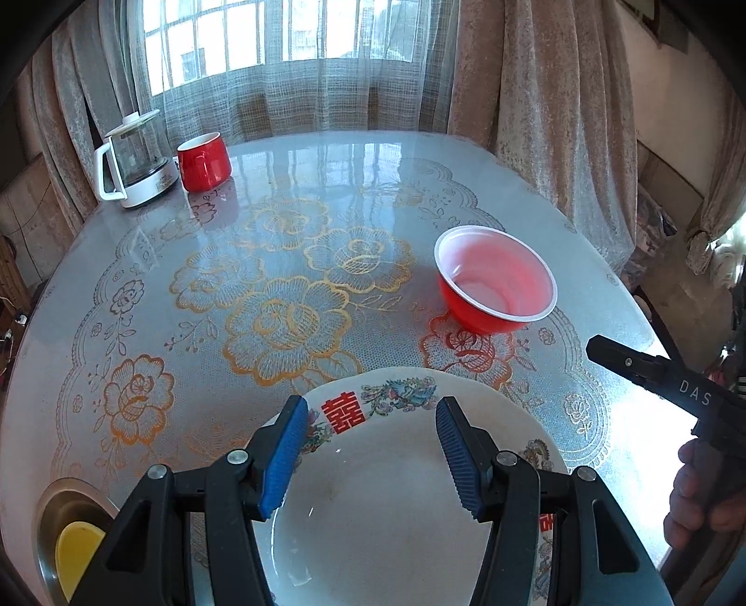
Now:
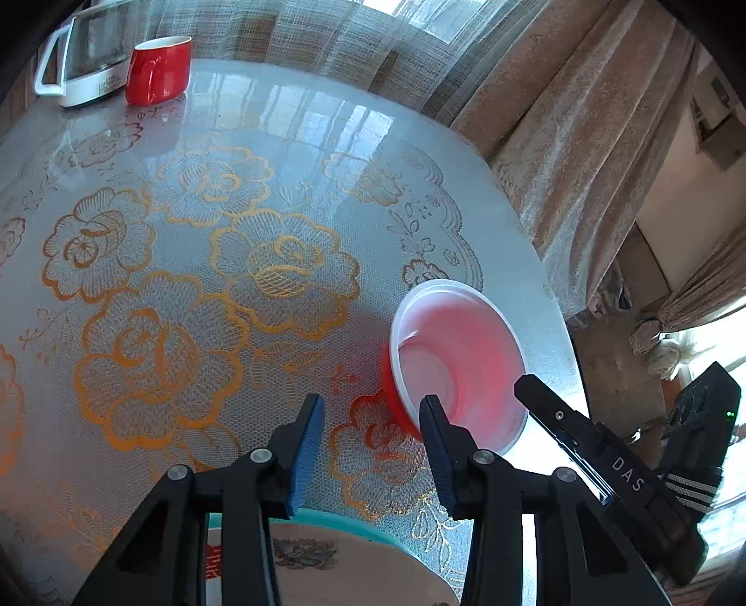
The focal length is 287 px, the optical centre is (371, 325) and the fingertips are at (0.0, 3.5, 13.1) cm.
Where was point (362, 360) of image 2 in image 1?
[429, 296]
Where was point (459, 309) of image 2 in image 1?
[482, 244]
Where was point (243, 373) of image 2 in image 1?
[351, 318]
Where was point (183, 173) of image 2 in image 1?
[264, 223]
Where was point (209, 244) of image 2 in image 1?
[303, 256]
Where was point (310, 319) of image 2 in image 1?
[386, 280]
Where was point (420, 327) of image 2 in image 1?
[460, 264]
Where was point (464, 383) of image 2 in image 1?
[509, 297]
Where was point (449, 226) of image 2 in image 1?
[467, 204]
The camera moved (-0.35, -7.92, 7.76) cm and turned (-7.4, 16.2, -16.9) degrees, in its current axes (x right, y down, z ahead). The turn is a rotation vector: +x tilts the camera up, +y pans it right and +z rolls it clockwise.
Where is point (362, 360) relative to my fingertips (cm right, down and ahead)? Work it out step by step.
Same point in image 1: (429, 296)
Lens distortion: small
With the camera's turn undone = (429, 296) rotated by (7.4, -16.2, 16.9) degrees = (360, 265)
Disparity in y = 265 - 360 = -95 px
Pixels from centre = 265 - 325 = -60 px
Depth = (focal length · move down - pixels from centre · move ahead) / disparity = (287 · (-7.92) - (-60) · 7.76) / (-95) = (-2273.04 - (-465.6)) / (-95) = -1807.44 / (-95) = 19.0 cm
Right of the camera = (x - centre x) · depth / focal length = (362 - 371) · 19.0 / 287 = -0.6 cm
Down from the camera = (y - centre y) · depth / focal length = (360 - 325) · 19.0 / 287 = 2.3 cm
Offset = (right, down, depth) - fingertips = (-0.6, 2.3, 19.0) - (0.0, 3.5, 13.1) = (-0.6, -1.2, 5.9) cm
Between the fingers? no
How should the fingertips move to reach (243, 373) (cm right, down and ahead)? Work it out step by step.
Same point in image 1: (351, 318)
Lens distortion: small
With the camera's turn undone = (351, 318) rotated by (7.4, -16.2, 16.9) degrees = (275, 261)
Disparity in y = 261 - 373 = -112 px
Pixels from centre = 261 - 325 = -64 px
Depth = (focal length · move down - pixels from centre · move ahead) / disparity = (287 · (-7.92) - (-64) · 7.76) / (-112) = (-2273.04 - (-496.64)) / (-112) = -1776.4 / (-112) = 15.9 cm
Right of the camera ≈ -7.6 cm
Down from the camera ≈ 2.9 cm
Offset = (right, down, depth) - fingertips = (-7.6, 2.9, 15.9) - (0.0, 3.5, 13.1) = (-7.6, -0.6, 2.8) cm
Between the fingers? no
